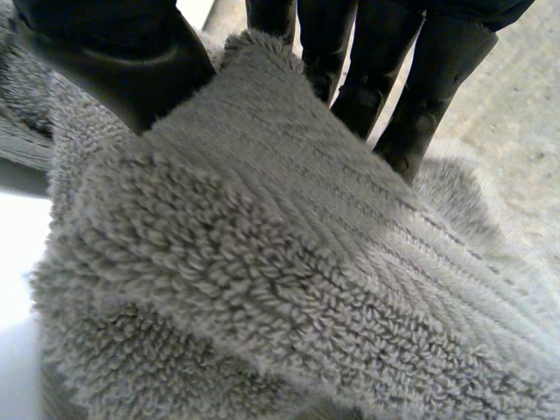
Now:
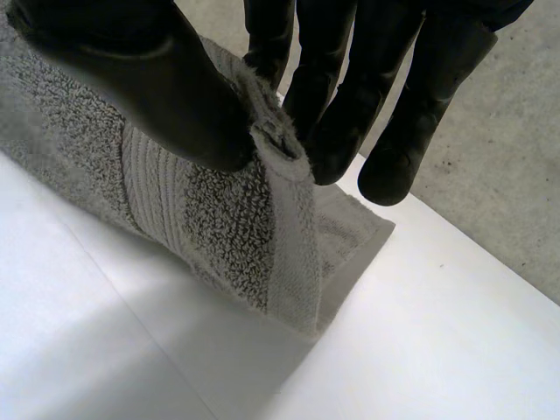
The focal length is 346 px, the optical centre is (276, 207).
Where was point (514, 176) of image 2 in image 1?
out of view
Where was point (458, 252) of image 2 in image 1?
out of view
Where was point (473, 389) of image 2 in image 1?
out of view
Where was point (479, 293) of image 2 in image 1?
out of view
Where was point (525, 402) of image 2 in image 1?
out of view
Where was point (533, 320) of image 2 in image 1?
out of view
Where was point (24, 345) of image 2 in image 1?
out of view
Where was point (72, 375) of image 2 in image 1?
out of view
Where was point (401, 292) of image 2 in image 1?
out of view
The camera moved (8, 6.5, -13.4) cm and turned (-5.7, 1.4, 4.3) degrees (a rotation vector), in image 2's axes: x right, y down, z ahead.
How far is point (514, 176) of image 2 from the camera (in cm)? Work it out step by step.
In image 1: out of view, so can't triangulate
Estimated depth ≈ 52.8 cm
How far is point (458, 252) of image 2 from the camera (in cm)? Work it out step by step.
In image 1: out of view, so can't triangulate
Estimated depth ≈ 47.7 cm
